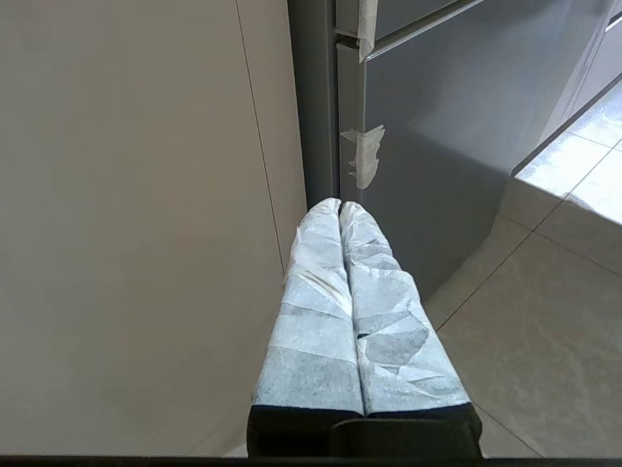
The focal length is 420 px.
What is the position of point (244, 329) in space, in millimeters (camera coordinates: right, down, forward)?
(-134, 195, 851)

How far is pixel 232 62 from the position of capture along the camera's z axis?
513mm

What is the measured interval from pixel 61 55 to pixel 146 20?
0.290ft

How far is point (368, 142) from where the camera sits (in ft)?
2.059

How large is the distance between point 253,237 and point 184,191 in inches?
7.24

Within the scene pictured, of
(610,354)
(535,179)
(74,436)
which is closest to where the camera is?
(74,436)

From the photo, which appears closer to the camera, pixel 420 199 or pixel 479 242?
pixel 420 199

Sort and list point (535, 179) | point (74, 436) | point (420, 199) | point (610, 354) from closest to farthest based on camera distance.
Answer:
point (74, 436) → point (420, 199) → point (610, 354) → point (535, 179)

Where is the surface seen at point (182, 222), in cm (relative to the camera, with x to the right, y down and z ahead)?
(-18.0, -1.5, 58.9)

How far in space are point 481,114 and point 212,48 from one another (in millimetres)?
604

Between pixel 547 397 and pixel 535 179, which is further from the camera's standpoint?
pixel 535 179

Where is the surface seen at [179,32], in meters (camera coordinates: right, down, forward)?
(-0.139, -0.213, 0.445)

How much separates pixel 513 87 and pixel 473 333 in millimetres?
659

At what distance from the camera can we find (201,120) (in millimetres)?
525

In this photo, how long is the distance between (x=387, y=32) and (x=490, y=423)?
0.940 m

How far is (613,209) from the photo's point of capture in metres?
1.366

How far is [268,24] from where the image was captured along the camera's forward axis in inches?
20.55

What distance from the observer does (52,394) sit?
1.878 feet

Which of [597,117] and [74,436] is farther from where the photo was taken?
[597,117]

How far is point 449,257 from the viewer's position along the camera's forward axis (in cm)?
121.8

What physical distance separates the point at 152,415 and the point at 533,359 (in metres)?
0.965

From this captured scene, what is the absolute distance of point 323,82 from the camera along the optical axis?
1.912 ft

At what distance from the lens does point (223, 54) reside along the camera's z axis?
1.631 feet
